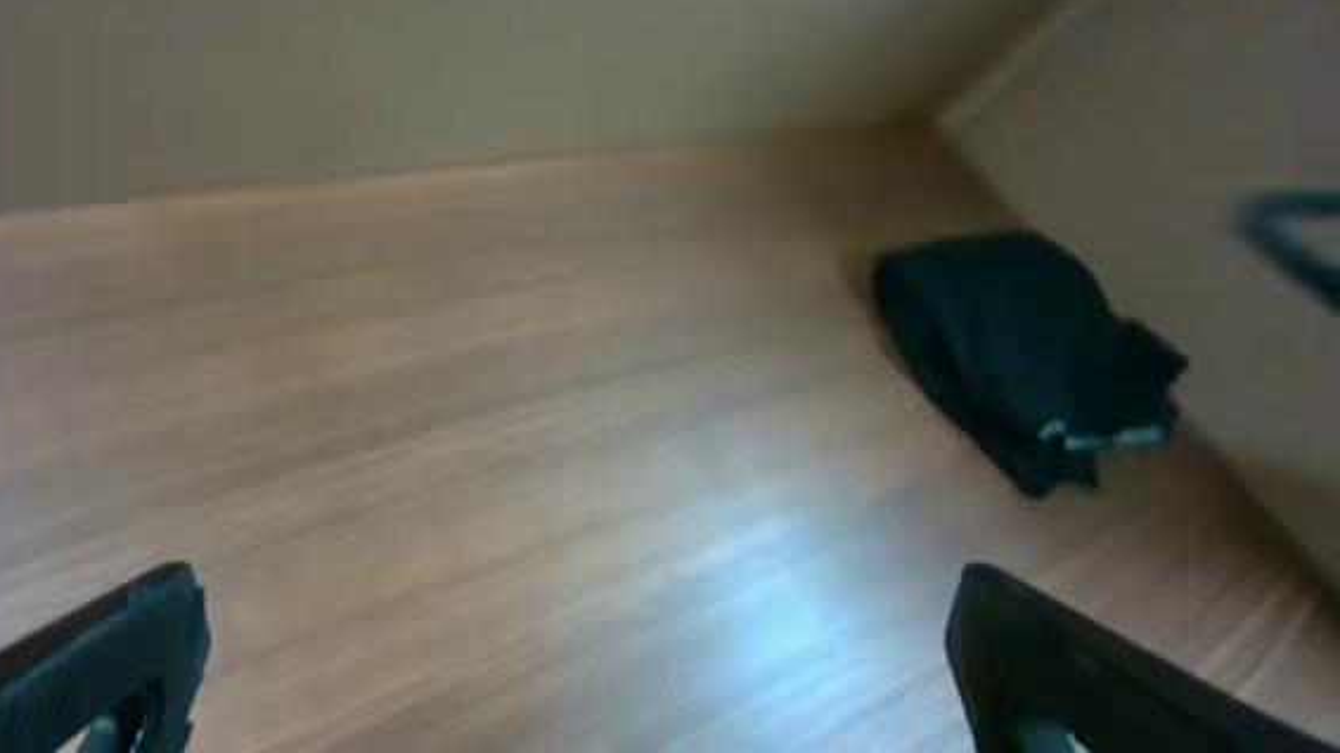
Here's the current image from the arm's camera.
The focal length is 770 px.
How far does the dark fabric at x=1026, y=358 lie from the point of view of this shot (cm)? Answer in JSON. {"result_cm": 68.7}
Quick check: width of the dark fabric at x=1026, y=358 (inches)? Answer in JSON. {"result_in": 9.1}
